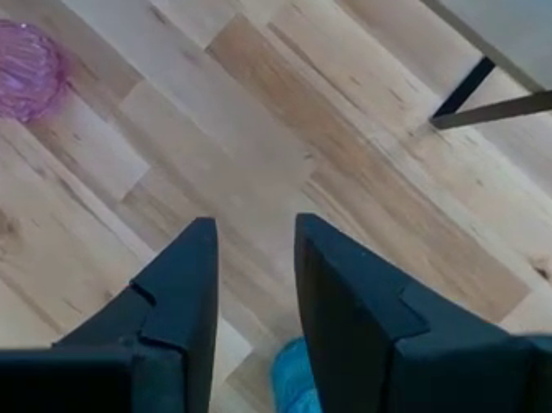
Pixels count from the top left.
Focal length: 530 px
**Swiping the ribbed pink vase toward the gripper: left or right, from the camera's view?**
Right.

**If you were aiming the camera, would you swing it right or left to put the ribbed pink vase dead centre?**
Left.

